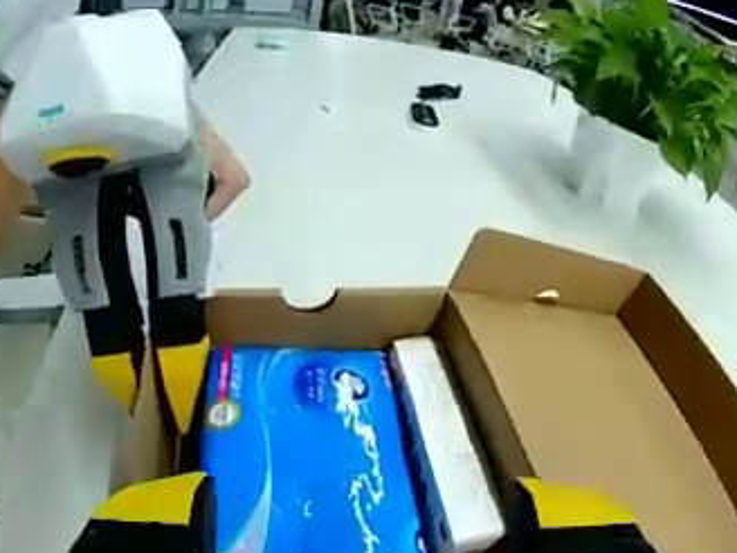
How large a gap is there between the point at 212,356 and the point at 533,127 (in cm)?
93.2

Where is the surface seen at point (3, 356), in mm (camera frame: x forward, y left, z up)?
(354, 351, -79)

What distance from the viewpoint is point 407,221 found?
509 mm

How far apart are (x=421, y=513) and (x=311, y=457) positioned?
5.6 centimetres

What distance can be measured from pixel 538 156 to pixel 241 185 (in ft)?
2.305

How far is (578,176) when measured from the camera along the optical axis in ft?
2.227

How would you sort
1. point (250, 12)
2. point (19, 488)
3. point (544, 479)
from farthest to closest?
point (250, 12), point (19, 488), point (544, 479)

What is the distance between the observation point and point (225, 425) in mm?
203

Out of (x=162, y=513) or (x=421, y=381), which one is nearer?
(x=162, y=513)

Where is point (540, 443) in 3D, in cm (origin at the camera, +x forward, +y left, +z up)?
(18.6, -7.5, -7.2)

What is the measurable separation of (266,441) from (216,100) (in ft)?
2.261

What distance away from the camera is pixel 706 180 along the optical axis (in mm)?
541

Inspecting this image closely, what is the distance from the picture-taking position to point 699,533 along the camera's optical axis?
0.560 feet

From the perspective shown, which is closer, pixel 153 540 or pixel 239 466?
pixel 153 540

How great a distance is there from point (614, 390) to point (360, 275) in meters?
0.238

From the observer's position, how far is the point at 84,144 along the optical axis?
5.14 inches

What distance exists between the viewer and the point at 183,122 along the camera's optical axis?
157mm

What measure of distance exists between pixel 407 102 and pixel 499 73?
0.790 metres

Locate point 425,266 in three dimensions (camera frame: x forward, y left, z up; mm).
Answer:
(444, -54, 9)

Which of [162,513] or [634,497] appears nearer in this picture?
[162,513]

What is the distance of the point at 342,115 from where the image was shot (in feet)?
2.511

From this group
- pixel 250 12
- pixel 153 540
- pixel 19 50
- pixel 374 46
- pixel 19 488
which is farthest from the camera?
pixel 250 12

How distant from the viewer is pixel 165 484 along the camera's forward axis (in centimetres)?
9.8
